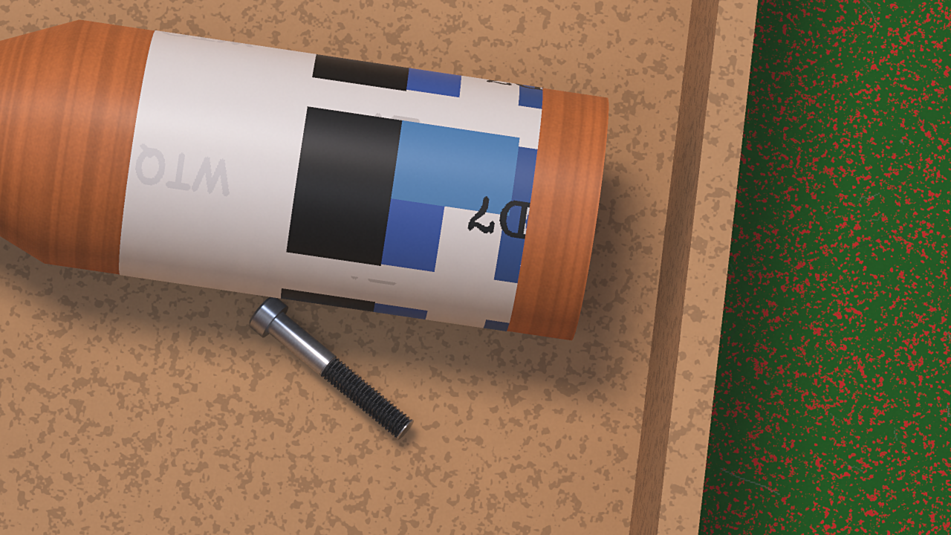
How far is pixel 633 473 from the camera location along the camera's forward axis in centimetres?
93.7

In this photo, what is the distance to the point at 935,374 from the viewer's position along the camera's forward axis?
0.954 metres

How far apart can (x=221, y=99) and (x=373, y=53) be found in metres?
0.075

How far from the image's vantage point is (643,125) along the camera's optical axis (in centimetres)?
96.6

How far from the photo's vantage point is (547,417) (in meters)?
0.940

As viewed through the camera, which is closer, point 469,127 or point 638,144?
point 469,127

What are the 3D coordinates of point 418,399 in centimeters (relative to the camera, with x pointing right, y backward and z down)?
(-1.3, -93.9, 3.0)

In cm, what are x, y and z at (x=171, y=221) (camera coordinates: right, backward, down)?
(-6.7, -90.0, -1.0)

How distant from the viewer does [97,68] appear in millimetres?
901

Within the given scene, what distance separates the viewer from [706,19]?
92.5 centimetres

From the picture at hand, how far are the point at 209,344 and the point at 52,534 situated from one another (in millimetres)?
58

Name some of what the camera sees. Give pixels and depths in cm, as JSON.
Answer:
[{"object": "bolt", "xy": [328, 365], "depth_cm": 93.2}]

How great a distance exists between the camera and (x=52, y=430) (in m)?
0.930

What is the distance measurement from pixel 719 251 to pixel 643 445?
0.217ft

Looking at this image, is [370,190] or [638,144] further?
[638,144]

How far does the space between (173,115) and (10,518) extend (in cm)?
10.1

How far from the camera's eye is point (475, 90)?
913mm
